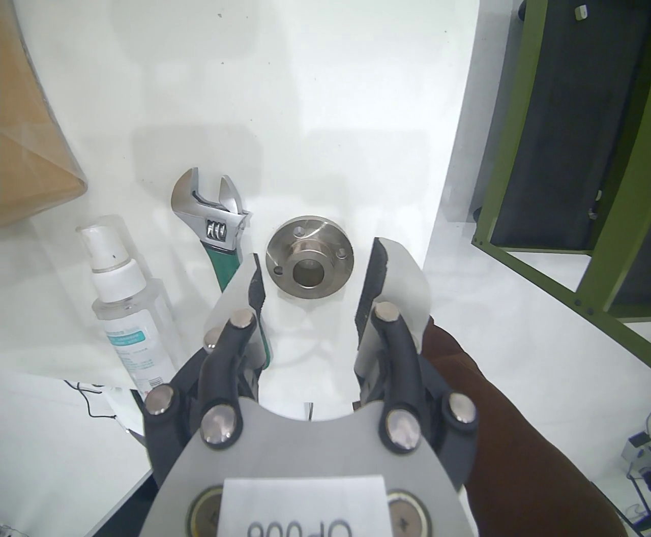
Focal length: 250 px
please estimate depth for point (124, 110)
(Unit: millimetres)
Estimated at 127 mm.

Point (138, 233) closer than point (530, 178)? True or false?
True

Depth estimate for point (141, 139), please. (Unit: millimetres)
133 mm.

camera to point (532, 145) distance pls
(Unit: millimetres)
That's 545 mm.

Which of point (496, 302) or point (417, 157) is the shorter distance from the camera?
Point (417, 157) is the nearer one.

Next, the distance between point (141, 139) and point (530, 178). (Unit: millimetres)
approx 790 mm

